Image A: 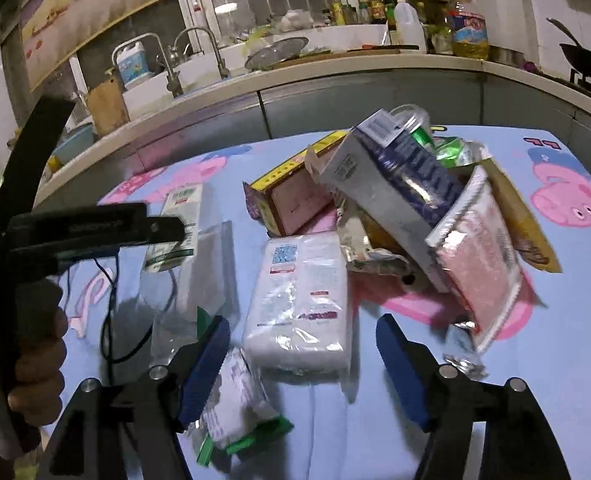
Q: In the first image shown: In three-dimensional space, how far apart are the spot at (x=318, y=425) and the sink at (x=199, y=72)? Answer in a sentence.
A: The actual distance between the spot at (x=318, y=425) and the sink at (x=199, y=72) is close to 123.9 cm.
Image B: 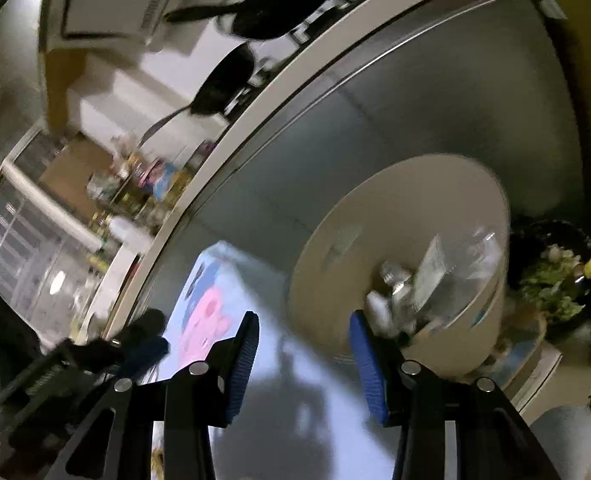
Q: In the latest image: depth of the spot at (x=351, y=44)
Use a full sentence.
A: The distance between the camera and the spot at (x=351, y=44) comes out to 29.7 cm.
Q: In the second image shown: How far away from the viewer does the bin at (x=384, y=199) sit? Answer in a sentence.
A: From where the picture was taken, the bin at (x=384, y=199) is about 28.8 cm away.
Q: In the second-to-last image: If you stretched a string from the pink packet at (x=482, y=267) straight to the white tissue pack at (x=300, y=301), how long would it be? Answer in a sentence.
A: Taking depth into account, the pink packet at (x=482, y=267) and the white tissue pack at (x=300, y=301) are 10.4 cm apart.
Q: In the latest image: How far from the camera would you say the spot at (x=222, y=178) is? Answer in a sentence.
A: The photo places the spot at (x=222, y=178) at a depth of 70.1 cm.
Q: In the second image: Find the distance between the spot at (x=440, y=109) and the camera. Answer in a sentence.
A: The z-distance from the camera to the spot at (x=440, y=109) is 33.2 cm.
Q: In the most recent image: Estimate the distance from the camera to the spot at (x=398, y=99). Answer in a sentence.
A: Seen from the camera, the spot at (x=398, y=99) lies at a depth of 35.2 cm.
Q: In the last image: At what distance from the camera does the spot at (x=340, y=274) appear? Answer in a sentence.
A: From the lens, the spot at (x=340, y=274) is about 30.7 cm away.
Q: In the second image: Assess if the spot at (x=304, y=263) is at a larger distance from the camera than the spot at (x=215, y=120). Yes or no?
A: No.
